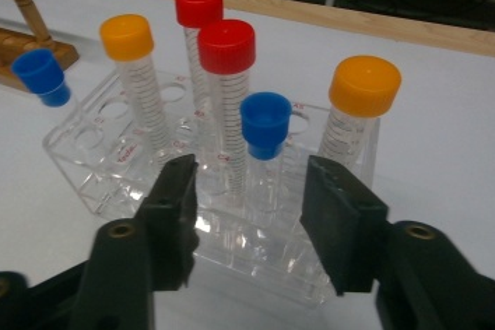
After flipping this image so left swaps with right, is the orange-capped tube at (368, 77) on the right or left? left
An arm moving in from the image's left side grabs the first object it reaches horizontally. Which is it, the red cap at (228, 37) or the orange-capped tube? the red cap
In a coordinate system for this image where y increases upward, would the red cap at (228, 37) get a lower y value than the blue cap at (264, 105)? no
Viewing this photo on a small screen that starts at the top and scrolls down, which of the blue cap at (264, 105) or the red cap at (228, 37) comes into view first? the red cap
